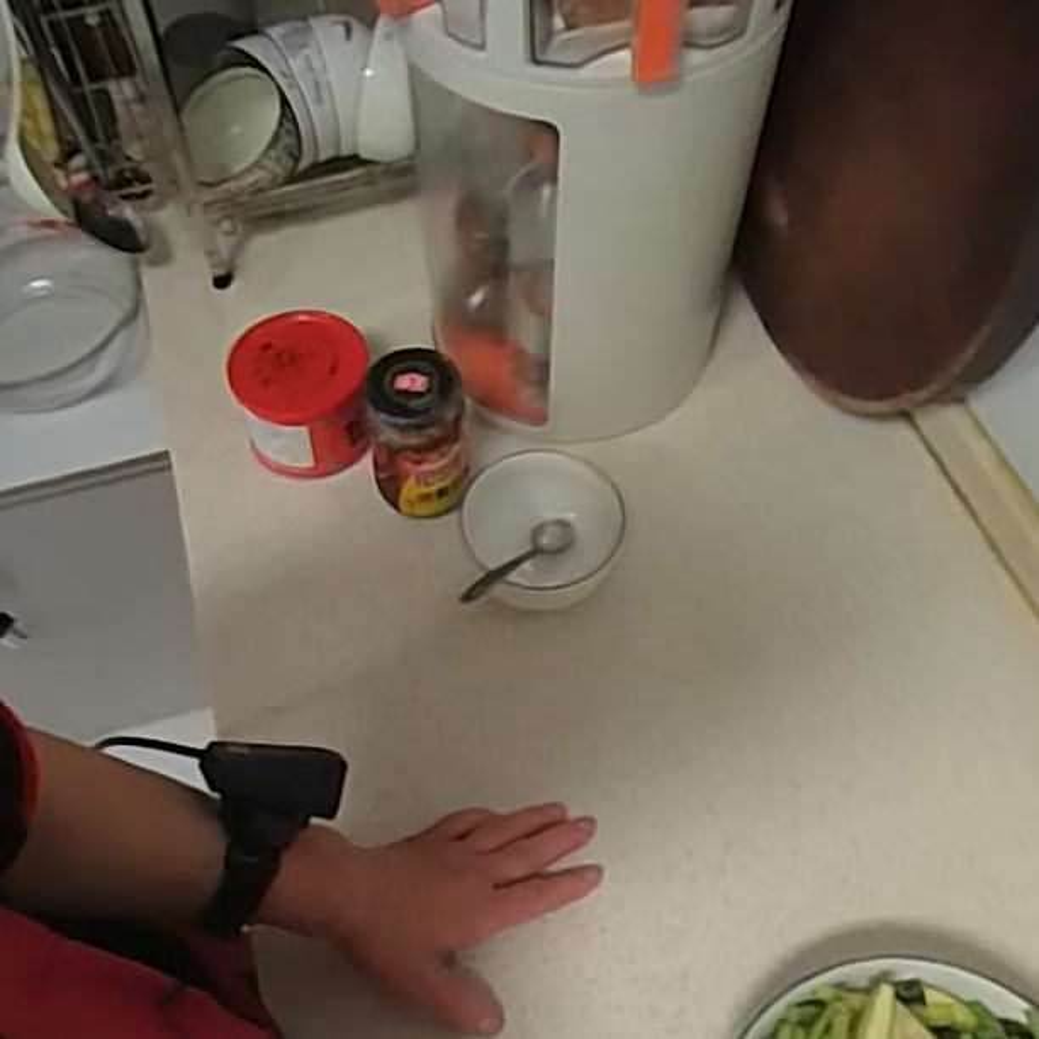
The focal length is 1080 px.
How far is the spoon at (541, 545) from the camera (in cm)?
70.3
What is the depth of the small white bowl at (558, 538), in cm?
73.4
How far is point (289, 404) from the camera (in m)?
0.718
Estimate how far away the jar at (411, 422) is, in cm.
72.1
